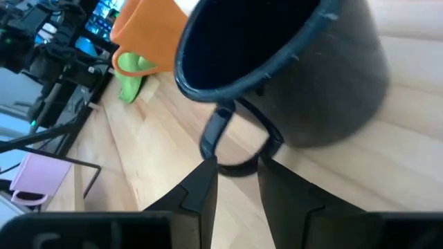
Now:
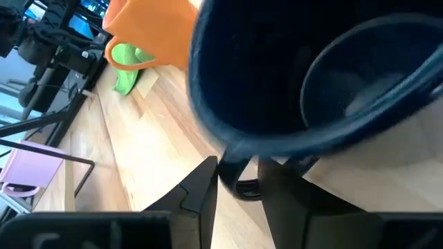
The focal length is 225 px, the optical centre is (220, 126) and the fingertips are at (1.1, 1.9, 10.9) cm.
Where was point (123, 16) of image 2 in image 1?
[129, 27]
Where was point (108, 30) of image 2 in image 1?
[115, 40]
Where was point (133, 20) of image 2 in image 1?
[138, 30]
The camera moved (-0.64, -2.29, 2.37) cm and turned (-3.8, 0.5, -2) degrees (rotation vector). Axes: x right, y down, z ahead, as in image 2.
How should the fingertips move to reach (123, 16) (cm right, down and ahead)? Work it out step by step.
Same point in image 1: (129, 27)
Lens distortion: small
With the camera's turn undone = (129, 27) rotated by (3.8, -0.5, 2) degrees = (128, 5)
Disparity in y = 5 − 16 = -11 px
Pixels from centre = 5 − 126 = -121 px
Depth = (focal length × move down − pixels from centre × move ahead) ÷ disparity = (225 × (-2.29) − (-121) × 2.37) ÷ (-11) = (-515.25 − (-286.77)) ÷ (-11) = -228.48 ÷ (-11) = 20.8 cm
Right of the camera = (x − centre x) × depth ÷ focal length = (123 − 220) × 20.8 ÷ 225 = -9.0 cm
Down from the camera = (y − centre y) × depth ÷ focal length = (16 − 126) × 20.8 ÷ 225 = -10.2 cm
From the fingertips = (right, down, depth) − fingertips = (-9.0, -10.2, 20.8) − (1.1, 1.9, 10.9) = (-10.1, -12.1, 9.9) cm
Between the fingers? no
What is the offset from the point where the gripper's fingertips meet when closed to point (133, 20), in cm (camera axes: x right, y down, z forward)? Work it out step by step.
Same point in image 1: (138, 30)
Lens distortion: small, but the shift is too small to rely on once the turn is undone
Depth by eye ≈ 21.8 cm
Right of the camera = (x − centre x) × depth ÷ focal length = (133 − 220) × 21.8 ÷ 225 = -8.4 cm
Down from the camera = (y − centre y) × depth ÷ focal length = (20 − 126) × 21.8 ÷ 225 = -10.3 cm
From the fingertips = (right, down, depth) − fingertips = (-8.4, -10.3, 21.8) − (1.1, 1.9, 10.9) = (-9.5, -12.2, 10.9) cm
Between the fingers? no
